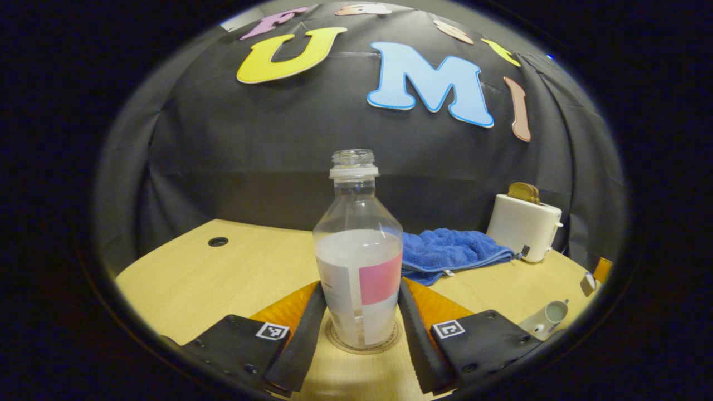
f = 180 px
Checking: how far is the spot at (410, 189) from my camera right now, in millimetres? Depth: 427 mm.
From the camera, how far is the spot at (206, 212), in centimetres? 44.2 cm, roughly.
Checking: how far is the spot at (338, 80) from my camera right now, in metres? 0.347 m or so.
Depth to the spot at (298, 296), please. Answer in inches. It's 4.2 in away.
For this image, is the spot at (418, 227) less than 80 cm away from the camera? Yes.
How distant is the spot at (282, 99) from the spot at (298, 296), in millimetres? Somewhere around 476 mm.
